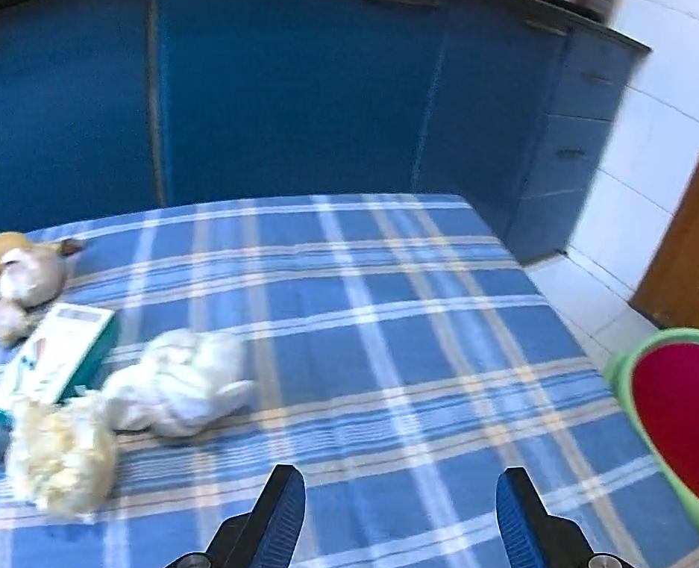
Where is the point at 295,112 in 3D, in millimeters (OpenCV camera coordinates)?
(-85, -260, 660)

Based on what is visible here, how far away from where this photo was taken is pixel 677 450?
395 millimetres

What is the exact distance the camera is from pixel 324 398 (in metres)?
0.24

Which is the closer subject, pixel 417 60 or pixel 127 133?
pixel 127 133

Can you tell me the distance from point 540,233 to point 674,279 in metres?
0.44

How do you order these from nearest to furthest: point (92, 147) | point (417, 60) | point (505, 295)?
point (505, 295), point (92, 147), point (417, 60)

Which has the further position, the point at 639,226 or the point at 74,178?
the point at 639,226

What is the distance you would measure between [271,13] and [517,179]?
753mm

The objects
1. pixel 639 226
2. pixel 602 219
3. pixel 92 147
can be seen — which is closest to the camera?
pixel 92 147

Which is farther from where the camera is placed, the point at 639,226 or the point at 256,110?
the point at 639,226

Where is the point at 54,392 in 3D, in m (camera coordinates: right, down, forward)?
(-0.162, 0.051, 0.207)

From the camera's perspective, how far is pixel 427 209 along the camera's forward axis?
43.5cm

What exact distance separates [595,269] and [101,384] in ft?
4.96

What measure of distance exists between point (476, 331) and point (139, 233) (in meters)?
0.28

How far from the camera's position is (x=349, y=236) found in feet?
1.25

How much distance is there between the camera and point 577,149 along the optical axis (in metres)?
1.16

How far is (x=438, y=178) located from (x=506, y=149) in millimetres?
210

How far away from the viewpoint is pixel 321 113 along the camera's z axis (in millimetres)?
686

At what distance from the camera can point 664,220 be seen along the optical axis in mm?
1142

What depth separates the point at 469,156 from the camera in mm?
937

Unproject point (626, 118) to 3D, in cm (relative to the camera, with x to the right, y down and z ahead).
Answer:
(80.6, -53.8, 115.1)

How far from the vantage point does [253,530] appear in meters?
0.09

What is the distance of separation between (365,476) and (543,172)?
1.12 metres
